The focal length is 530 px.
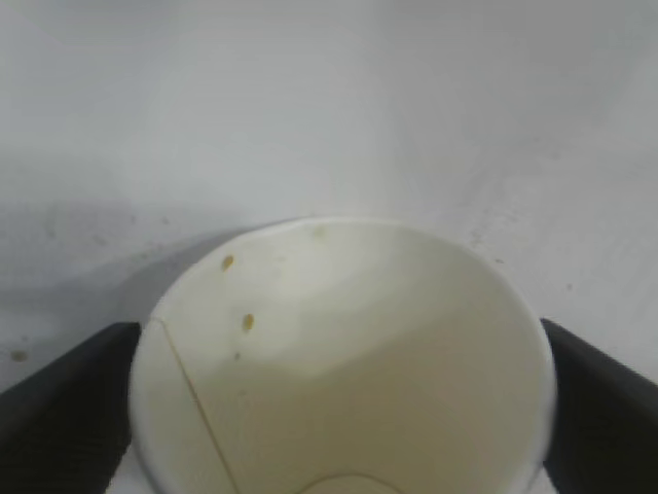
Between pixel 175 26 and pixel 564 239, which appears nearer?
pixel 175 26

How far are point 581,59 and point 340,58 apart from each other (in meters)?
0.06

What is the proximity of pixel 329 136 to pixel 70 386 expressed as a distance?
0.272 ft

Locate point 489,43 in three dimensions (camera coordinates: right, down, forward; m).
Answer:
(0.037, -0.045, 0.128)

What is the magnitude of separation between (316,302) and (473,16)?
0.267ft

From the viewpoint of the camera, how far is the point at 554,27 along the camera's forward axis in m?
0.13

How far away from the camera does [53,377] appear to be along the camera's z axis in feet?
0.30

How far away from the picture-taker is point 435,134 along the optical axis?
5.47 inches

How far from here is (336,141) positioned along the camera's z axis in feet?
0.46

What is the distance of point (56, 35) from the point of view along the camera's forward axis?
128mm

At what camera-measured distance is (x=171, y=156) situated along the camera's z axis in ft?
0.46

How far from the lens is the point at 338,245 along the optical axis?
14.0cm

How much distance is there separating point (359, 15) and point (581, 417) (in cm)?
9.7

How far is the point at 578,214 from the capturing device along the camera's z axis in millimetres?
150

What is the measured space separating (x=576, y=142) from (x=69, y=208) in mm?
136

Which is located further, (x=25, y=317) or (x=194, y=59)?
(x=25, y=317)

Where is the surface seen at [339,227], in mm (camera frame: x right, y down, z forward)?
(1, -1, 139)

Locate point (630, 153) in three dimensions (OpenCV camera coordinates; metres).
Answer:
(0.078, -0.021, 0.142)

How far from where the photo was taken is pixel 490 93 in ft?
0.44
